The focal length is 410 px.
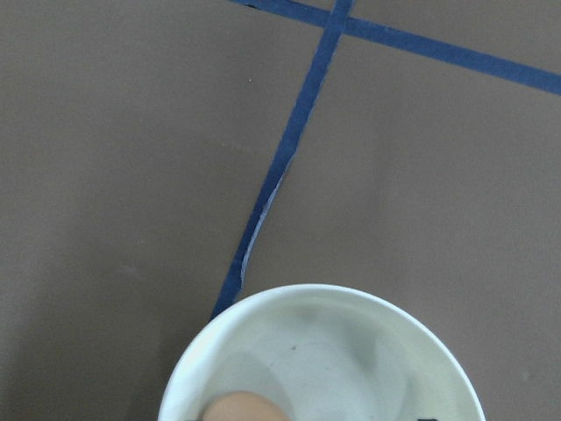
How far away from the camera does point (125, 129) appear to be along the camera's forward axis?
226mm

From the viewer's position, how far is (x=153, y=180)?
0.22 metres

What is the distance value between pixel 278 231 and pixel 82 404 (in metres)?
0.14

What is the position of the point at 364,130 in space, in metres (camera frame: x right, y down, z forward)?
(0.043, -0.042, 0.210)

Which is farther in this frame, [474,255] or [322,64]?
[322,64]

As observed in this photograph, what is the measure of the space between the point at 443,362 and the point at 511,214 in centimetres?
7.9

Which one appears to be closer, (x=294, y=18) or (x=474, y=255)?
(x=474, y=255)

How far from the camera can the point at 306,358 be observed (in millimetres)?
188

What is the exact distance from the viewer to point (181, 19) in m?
0.23

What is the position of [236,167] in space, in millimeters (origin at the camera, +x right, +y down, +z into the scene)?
(-24, -24, 216)

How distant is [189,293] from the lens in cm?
21.0

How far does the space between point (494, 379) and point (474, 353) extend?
1.4 centimetres

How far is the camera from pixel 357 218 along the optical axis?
0.671 feet

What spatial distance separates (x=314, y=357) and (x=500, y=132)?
0.14 meters

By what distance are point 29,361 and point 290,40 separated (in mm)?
222

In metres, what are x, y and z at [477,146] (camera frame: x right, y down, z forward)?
(0.097, -0.033, 0.202)

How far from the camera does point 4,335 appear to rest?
0.22 m

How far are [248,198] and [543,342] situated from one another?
0.16 meters

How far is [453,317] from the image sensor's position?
19.3 cm

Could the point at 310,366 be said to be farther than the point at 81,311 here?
No

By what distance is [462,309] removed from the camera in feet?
0.63
